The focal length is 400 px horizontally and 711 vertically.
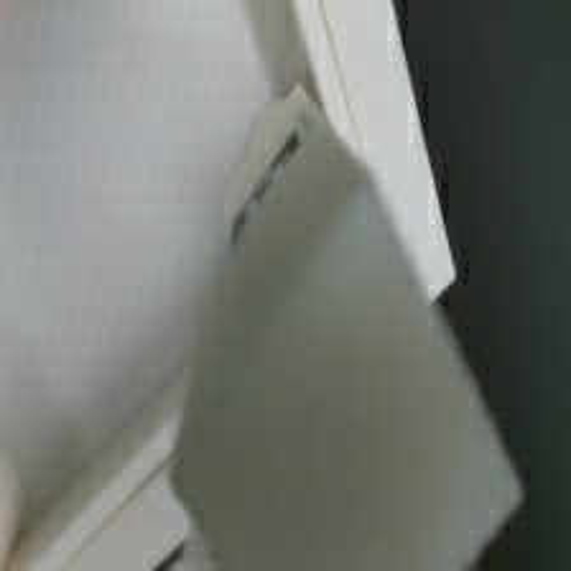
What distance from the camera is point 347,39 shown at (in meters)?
0.139

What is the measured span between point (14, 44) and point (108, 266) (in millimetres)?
59

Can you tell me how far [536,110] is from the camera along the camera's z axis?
0.585 ft

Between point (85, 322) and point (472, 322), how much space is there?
0.180m

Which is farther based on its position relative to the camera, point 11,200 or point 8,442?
point 8,442

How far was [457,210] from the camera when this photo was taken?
0.184 metres

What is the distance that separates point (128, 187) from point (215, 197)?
3.6 centimetres

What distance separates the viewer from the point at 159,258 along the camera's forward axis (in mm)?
175

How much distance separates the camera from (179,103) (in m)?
0.163

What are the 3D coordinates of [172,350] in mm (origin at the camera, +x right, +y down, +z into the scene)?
(-54, 18, 184)

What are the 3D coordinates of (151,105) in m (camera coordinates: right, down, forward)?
(-0.056, -0.040, 0.163)

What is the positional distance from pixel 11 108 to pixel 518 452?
0.254 m

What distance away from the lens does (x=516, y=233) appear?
7.45 inches

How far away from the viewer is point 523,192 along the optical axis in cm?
18.5

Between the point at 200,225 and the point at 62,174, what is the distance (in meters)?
0.056

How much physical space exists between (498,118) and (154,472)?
171 mm

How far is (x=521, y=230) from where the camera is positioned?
18.9 centimetres

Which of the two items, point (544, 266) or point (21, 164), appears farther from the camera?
point (544, 266)

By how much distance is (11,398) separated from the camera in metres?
0.183

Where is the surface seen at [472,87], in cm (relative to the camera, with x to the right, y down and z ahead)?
(7.9, -4.7, 17.4)
